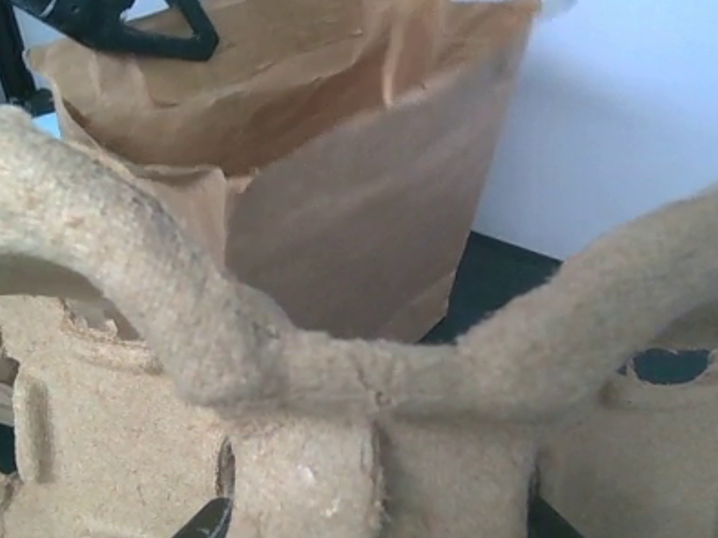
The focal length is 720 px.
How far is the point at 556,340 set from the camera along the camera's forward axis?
0.066 m

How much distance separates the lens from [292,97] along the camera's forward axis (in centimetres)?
47.1

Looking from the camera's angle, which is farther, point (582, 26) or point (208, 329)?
point (582, 26)

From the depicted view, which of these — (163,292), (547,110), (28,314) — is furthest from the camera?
(547,110)

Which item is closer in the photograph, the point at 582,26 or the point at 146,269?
the point at 146,269

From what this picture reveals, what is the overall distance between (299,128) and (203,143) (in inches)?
2.98

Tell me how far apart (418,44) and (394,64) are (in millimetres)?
20

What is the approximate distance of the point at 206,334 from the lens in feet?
0.215

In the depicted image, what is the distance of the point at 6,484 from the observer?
0.131 metres

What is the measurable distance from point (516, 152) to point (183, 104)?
0.361 metres

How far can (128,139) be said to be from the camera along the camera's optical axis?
0.393m

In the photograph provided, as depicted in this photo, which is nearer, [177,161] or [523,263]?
[177,161]

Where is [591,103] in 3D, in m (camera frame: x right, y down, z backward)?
(0.200, -0.142, -0.615)

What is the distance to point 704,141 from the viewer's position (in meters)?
0.594

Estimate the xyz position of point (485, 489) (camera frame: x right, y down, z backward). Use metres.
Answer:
(0.013, 0.022, -0.072)

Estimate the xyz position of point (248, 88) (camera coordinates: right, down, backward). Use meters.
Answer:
(-0.069, -0.113, -0.448)

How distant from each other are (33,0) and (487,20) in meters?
0.266

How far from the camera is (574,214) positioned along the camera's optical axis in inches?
27.11

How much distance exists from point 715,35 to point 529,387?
0.569 metres

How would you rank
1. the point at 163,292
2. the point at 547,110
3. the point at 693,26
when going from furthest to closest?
the point at 547,110, the point at 693,26, the point at 163,292

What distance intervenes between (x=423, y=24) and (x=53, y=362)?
1.311 ft

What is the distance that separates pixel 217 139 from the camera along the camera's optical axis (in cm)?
44.5

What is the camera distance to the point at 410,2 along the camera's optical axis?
46.3 cm
